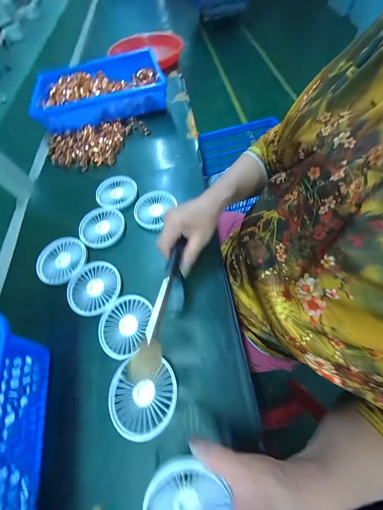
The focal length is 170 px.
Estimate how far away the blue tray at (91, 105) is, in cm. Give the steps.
Endpoints: (29, 108), (165, 79)
Actual size: about 42.4 cm
Apparent size = sqrt((165 - 29)^2 + (108 - 79)^2) = 139 px
Distance from the camera = focal length * actual size / apparent size = 170 * 42.4 / 139 = 51.9 cm
